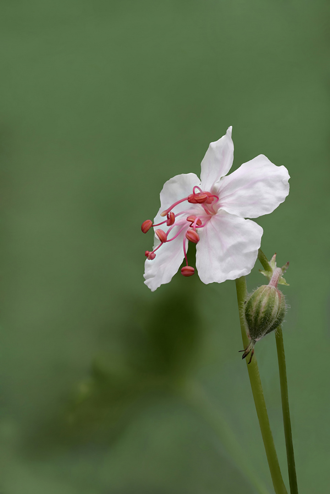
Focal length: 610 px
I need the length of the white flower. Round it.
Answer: 1 inch
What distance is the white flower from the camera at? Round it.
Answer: 4 inches
